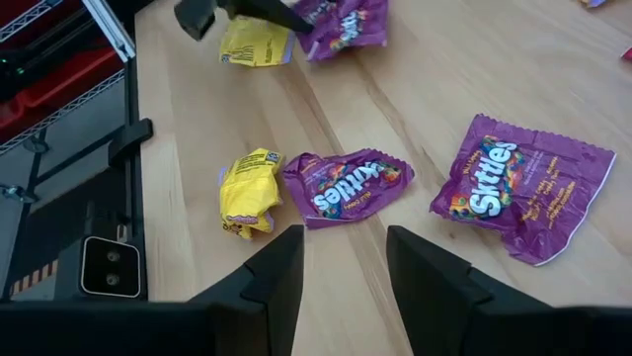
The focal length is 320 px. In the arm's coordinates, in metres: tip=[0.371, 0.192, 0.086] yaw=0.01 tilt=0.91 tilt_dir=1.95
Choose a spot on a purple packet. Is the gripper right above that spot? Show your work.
Purple packet: pixel (520, 188)
Going straight down, the gripper lands at: (401, 278)
Error right in the picture ≈ 0.070 m
Error up in the picture ≈ 0.040 m
Picture right, in the arm's axes = (cos(yaw), sin(yaw)) = (cos(0.01), sin(0.01)) = (1.000, 0.010)
Picture up, in the arm's axes = (-sin(yaw), cos(yaw)) = (-0.010, 1.000)
Move = error right × picture right + error up × picture up = 0.070 × (1.000, 0.010) + 0.040 × (-0.010, 1.000) = (0.070, 0.041) m
New position = tip + move = (0.371, 0.192) + (0.070, 0.041) = (0.441, 0.233) m
Length of the move = √(0.070² + 0.041²) = 0.081 m
Lined up (within 0.02 m)? 0.081 ≥ 0.02, so no
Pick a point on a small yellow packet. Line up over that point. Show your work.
Small yellow packet: pixel (249, 191)
Going straight down, the gripper lands at: (401, 278)
Error right in the picture ≈ -0.086 m
Error up in the picture ≈ 0.057 m
Picture right, in the arm's axes = (cos(yaw), sin(yaw)) = (cos(0.01), sin(0.01)) = (1.000, 0.010)
Picture up, in the arm's axes = (-sin(yaw), cos(yaw)) = (-0.010, 1.000)
Move = error right × picture right + error up × picture up = -0.086 × (1.000, 0.010) + 0.057 × (-0.010, 1.000) = (-0.087, 0.056) m
New position = tip + move = (0.371, 0.192) + (-0.087, 0.056) = (0.284, 0.248) m
Length of the move = √((-0.087)² + 0.056²) = 0.103 m
Lined up already (within 0.02 m)? 0.103 ≥ 0.02, so no
